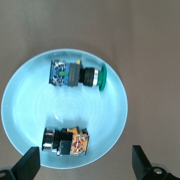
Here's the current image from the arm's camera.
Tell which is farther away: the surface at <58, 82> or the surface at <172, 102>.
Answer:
the surface at <172, 102>
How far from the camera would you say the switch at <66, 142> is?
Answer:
22.8 centimeters
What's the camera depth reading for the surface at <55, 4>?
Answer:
22.6 centimeters
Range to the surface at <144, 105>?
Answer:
27.1 centimeters
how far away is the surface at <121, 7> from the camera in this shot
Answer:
23.8 centimeters
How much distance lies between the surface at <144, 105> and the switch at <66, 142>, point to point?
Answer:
14.5 centimeters
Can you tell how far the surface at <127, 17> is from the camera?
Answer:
24.2 centimeters
